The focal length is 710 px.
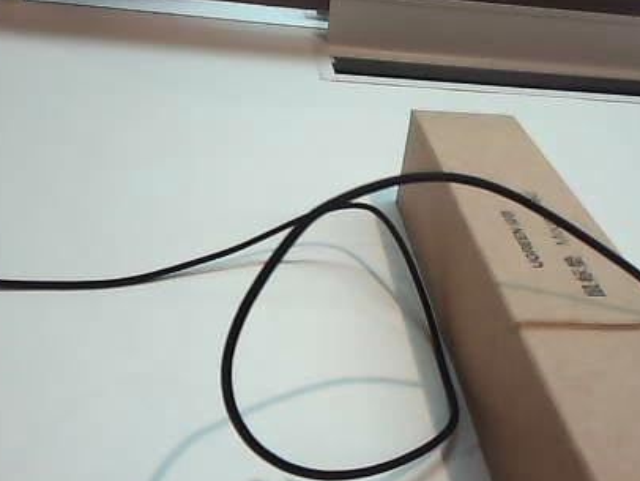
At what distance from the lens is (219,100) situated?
1.903ft

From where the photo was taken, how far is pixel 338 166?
1.651 feet

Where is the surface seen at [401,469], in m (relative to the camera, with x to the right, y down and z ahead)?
(0.032, 0.091, 0.288)

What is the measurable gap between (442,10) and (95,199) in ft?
1.448

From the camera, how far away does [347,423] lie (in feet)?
0.998

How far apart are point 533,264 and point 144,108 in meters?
0.357

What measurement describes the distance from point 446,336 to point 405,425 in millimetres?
60

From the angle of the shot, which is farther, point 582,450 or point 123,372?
point 123,372

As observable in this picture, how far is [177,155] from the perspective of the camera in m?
0.492

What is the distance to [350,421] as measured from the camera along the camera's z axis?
30.5cm

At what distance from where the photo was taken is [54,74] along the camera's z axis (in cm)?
58.5

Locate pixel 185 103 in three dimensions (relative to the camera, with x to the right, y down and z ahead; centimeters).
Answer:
(-10.6, -10.8, 56.6)

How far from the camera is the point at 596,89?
703mm

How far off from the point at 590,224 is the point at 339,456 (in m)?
0.157

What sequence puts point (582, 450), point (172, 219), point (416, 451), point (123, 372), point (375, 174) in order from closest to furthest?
point (582, 450), point (416, 451), point (123, 372), point (172, 219), point (375, 174)

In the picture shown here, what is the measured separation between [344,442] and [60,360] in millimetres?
129

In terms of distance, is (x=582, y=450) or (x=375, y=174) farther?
(x=375, y=174)

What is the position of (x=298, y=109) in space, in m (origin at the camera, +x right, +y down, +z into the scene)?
(-0.017, -0.107, 0.581)

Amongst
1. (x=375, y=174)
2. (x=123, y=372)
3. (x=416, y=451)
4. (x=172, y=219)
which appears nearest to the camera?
(x=416, y=451)

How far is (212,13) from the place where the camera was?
76.8 cm

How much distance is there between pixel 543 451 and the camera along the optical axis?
23.9cm

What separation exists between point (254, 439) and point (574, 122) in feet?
1.494
